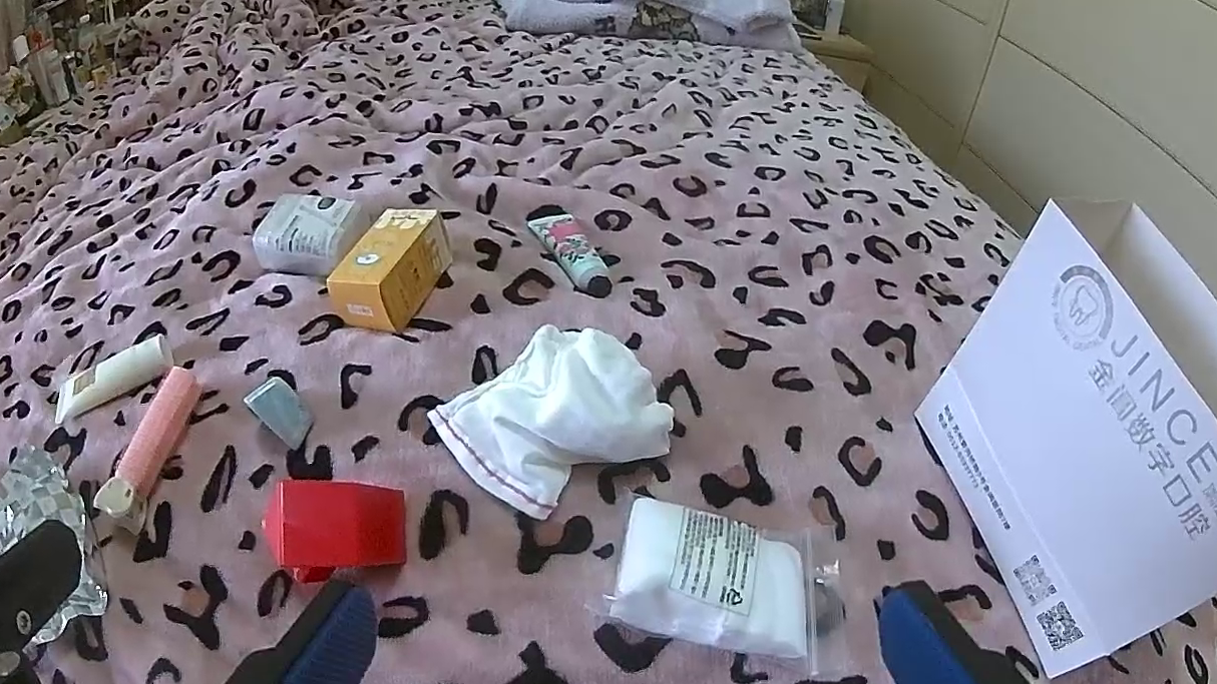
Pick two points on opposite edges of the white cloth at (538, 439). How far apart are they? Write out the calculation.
Real span ≈ 10.4 cm
Edge pixels: (479, 485), (640, 363)
Apparent span = √((640 − 479)² + (485 − 363)²) = 202 px
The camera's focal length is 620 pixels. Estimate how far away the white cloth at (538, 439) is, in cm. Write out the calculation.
Depth = focal length × real span / apparent span = 620 × 10.4 / 202 = 31.9 cm
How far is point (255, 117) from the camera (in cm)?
58.3
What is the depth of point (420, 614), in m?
0.271
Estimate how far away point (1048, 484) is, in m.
0.264
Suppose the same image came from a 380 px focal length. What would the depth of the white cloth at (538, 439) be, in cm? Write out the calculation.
Depth = focal length × real span / apparent span = 380 × 10.4 / 202 = 19.6 cm
